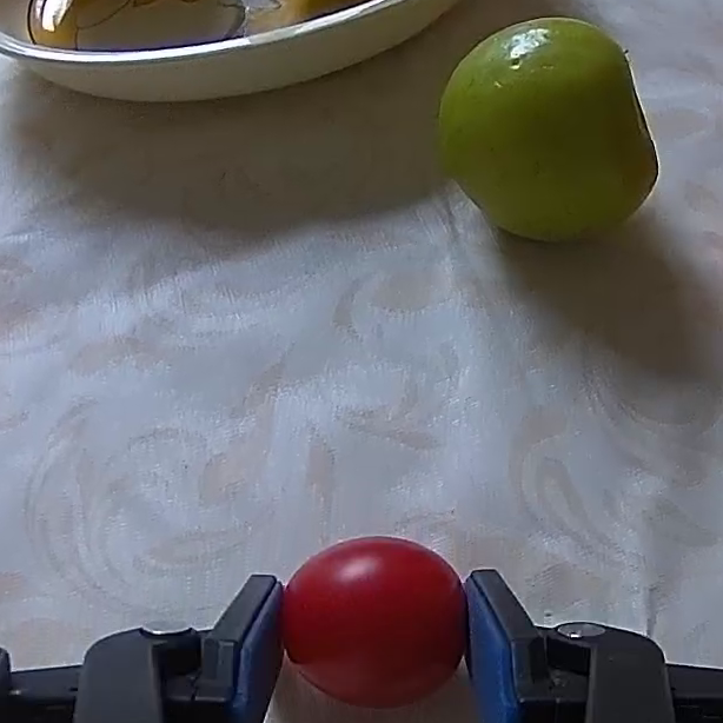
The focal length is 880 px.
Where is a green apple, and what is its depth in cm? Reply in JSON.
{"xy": [548, 140], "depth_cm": 18.0}
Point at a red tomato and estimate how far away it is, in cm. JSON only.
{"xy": [377, 608], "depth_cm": 13.6}
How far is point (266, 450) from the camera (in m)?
0.188
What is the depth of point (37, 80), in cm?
26.7
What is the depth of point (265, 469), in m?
0.185
